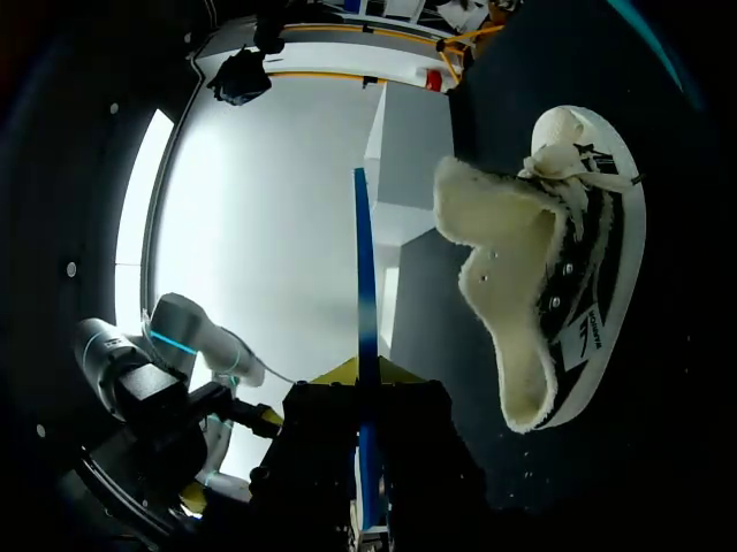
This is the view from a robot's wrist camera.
1. Give the pixel coordinates of the black-and-white fleece-lined sneaker.
(x=553, y=289)
